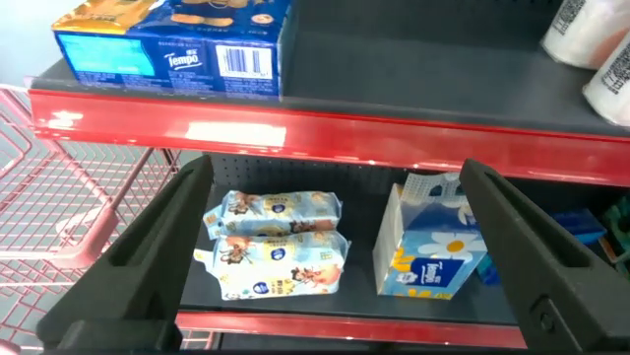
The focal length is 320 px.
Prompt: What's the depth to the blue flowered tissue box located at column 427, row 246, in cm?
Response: 47.0 cm

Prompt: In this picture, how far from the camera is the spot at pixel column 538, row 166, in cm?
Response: 26.4 cm

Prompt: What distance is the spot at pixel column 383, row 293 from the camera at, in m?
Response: 0.583 m

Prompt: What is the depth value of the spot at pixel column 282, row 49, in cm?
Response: 23.6 cm

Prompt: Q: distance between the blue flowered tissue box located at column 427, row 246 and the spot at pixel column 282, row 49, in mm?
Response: 357 mm

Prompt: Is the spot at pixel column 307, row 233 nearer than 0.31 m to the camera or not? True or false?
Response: false

